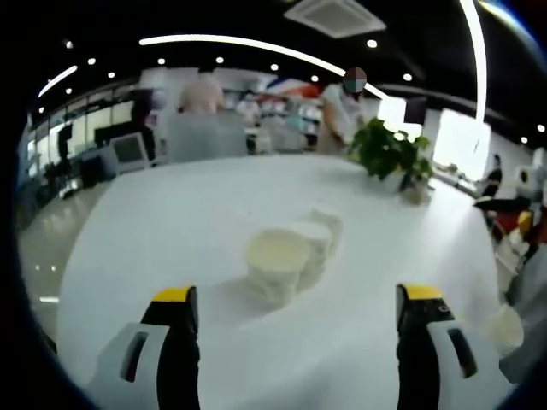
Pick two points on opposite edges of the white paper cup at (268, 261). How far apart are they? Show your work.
Physical size ≈ 6.2 cm
Endpoints: (246, 254), (300, 273)
Size in the image = sqrt((300 - 246)^2 + (273 - 254)^2) = 57 px
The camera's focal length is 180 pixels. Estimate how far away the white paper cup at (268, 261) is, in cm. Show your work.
Distance = focal length * physical size / size in the image = 180 * 6.2 / 57 = 19.6 cm
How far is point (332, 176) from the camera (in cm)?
79.3
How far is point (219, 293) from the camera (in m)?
0.218
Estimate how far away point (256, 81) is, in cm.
417.1
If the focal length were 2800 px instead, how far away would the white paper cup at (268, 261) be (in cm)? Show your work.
Distance = focal length * physical size / size in the image = 2800 * 6.2 / 57 = 304.6 cm
